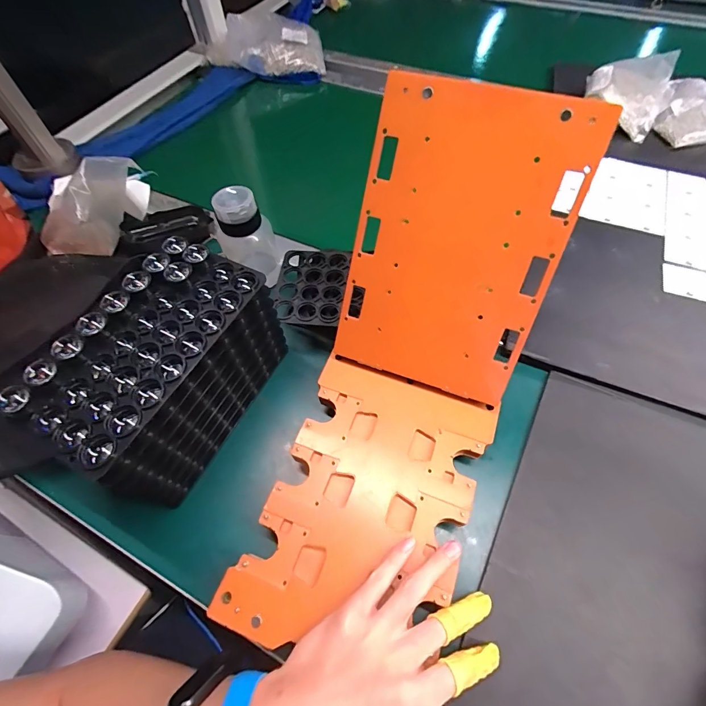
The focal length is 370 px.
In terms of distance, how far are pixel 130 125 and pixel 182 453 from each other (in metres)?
0.648

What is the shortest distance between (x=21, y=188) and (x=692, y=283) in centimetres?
90.6

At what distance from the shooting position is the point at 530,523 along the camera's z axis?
0.323 m

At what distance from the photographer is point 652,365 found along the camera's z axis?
1.261 ft

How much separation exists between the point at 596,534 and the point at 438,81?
38.0 cm

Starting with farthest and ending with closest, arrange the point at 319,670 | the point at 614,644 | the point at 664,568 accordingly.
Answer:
the point at 664,568
the point at 614,644
the point at 319,670

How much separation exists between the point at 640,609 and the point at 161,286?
450mm

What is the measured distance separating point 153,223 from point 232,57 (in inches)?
19.23

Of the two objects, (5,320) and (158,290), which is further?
(5,320)

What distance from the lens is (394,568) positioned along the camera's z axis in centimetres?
27.7

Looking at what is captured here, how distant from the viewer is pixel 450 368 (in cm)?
33.7

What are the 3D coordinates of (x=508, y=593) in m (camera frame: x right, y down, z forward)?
(0.124, 0.192, 0.298)

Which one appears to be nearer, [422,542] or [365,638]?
[365,638]

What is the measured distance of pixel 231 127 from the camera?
2.419 ft

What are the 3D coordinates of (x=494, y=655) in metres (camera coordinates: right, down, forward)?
(0.101, 0.217, 0.268)

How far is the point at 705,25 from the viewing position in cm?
85.2

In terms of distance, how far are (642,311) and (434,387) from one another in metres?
0.264

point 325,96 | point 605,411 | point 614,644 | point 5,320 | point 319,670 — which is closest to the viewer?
point 319,670

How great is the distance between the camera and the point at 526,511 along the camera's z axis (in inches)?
12.89

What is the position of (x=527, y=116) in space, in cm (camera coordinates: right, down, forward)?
(12.1, -16.4, 25.8)

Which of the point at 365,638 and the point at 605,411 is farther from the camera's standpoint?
the point at 605,411

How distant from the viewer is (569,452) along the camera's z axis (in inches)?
14.00

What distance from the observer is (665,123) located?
58.2 cm
